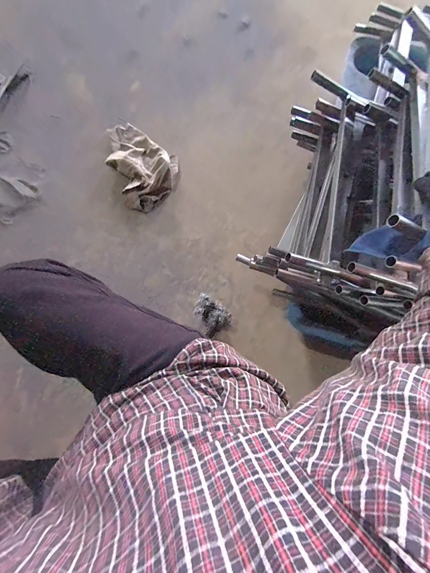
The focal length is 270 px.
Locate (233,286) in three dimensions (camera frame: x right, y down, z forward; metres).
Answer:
(0.060, -0.001, 0.887)

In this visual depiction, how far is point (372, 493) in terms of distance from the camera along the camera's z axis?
132mm

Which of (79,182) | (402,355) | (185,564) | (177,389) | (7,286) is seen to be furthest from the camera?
(79,182)

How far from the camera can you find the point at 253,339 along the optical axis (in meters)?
0.864

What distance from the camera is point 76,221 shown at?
0.972m

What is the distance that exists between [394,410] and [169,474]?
0.169m

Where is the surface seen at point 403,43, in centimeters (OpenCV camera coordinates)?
(60.9, -78.5, 88.1)

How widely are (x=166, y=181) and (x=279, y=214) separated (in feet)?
1.338

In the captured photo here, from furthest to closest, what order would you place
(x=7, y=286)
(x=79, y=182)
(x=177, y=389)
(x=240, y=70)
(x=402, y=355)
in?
1. (x=240, y=70)
2. (x=79, y=182)
3. (x=7, y=286)
4. (x=177, y=389)
5. (x=402, y=355)

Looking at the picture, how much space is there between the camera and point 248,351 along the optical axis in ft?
2.802

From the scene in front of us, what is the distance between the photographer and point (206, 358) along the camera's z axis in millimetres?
417

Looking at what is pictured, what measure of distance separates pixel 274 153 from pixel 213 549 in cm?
105.7

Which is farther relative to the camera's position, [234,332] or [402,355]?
[234,332]

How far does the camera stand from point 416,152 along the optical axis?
0.524m

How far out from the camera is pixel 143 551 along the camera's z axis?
0.166m

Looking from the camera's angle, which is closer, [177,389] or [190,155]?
[177,389]

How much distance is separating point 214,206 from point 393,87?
572 millimetres

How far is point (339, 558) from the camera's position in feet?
0.403

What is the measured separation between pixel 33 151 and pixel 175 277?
82.0 centimetres

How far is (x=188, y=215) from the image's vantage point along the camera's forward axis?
0.966 metres

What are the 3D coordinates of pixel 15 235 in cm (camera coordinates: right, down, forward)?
(-72.9, -18.6, 99.9)

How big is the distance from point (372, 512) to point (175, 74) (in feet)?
4.433
